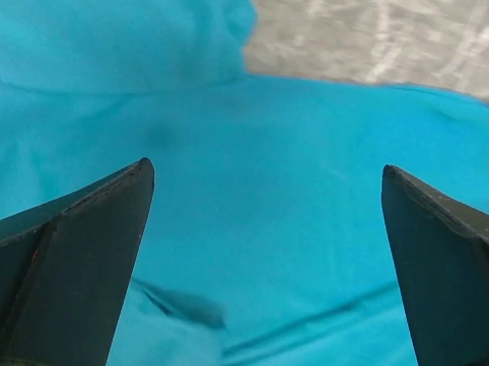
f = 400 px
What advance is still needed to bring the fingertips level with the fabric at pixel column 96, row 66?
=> 7.9 cm.
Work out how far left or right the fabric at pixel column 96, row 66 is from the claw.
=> Left 9.6 cm.
